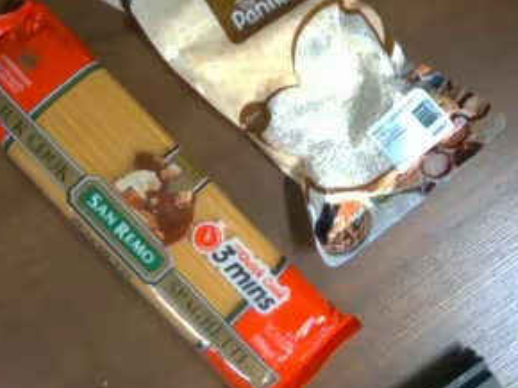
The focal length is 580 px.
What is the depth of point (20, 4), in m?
0.40
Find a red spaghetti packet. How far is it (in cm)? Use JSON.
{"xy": [149, 210], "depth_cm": 37.0}
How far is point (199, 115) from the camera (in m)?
0.41
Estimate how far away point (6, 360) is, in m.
0.39
